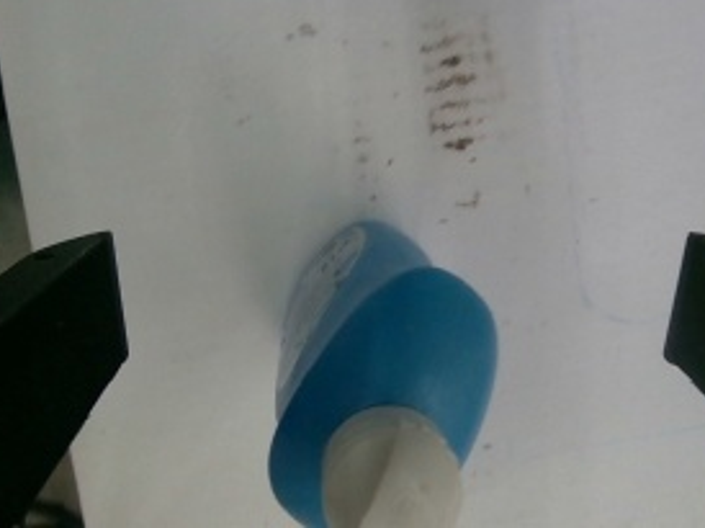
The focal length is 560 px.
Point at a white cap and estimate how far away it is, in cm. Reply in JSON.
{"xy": [392, 488], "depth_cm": 11.9}
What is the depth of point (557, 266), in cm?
32.1
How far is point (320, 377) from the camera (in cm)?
15.2
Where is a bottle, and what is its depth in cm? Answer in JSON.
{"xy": [389, 336], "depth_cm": 15.2}
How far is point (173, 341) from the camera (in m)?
0.309
